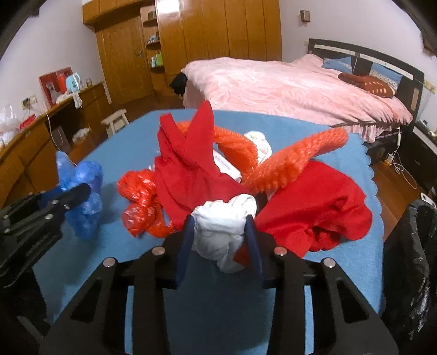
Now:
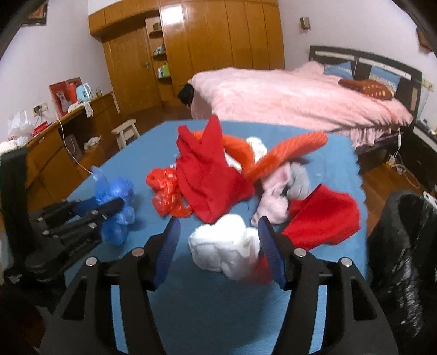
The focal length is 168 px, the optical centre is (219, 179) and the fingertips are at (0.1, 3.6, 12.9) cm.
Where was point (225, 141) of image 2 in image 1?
[219, 136]
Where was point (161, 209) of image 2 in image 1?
[133, 229]
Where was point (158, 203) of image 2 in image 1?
[129, 221]
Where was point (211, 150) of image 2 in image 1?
[198, 148]
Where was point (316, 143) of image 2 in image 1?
[336, 143]
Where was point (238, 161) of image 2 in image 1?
[234, 166]
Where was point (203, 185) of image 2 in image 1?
[187, 199]
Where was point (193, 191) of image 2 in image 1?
[175, 204]
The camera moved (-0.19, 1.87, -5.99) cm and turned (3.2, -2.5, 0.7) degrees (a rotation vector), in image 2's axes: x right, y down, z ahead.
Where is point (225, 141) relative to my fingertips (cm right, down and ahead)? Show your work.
Match in image 1: (219, 136)
Lens distortion: small
With the camera's turn undone = (219, 136) rotated by (-3.2, 2.5, -0.7) degrees = (226, 146)
Disparity in y = 146 - 141 = 5 px, too small to triangulate
Estimated depth: about 21.8 cm
Right of the camera: about 0.8 cm
Down from the camera: about -5.1 cm
Offset = (right, down, depth) - fingertips = (0.8, -5.1, 21.8) - (0.1, 3.6, 12.9) = (0.7, -8.7, 8.9) cm
Between the fingers? no
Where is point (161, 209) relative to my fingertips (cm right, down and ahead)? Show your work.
Match in image 1: (133, 229)
Lens distortion: too large to triangulate
Estimated depth: about 20.3 cm
Right of the camera: about -7.4 cm
Down from the camera: about 3.8 cm
Offset = (right, down, depth) - fingertips = (-7.4, 3.8, 20.3) - (0.1, 3.6, 12.9) = (-7.5, 0.2, 7.4) cm
Between the fingers? no
